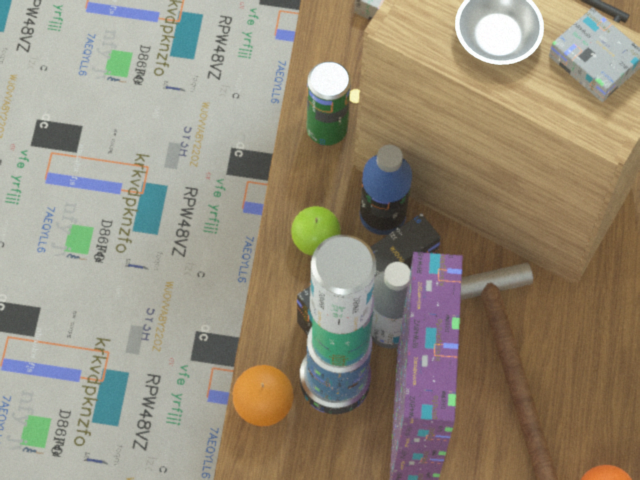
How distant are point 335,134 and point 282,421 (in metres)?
0.38

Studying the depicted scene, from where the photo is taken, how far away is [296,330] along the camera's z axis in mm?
2245

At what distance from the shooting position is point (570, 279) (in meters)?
2.27

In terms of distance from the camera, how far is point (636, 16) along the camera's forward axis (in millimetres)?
2432

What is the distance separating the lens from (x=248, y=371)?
2.16m

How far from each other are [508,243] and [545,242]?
2.76 inches

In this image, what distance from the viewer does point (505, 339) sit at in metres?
2.22

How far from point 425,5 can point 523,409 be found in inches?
19.76

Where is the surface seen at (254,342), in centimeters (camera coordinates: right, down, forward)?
(-8.0, 12.6, 223.8)

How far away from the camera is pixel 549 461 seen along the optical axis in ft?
7.09

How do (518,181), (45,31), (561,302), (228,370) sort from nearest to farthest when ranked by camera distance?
(518,181) → (561,302) → (228,370) → (45,31)

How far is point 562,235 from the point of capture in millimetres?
2180

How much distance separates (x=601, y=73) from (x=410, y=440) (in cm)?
44.7

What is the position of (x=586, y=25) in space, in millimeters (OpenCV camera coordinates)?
(292, -235, 2000)

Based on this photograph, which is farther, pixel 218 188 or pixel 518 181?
pixel 218 188

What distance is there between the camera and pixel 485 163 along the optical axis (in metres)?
2.13

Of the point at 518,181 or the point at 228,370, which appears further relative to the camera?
the point at 228,370
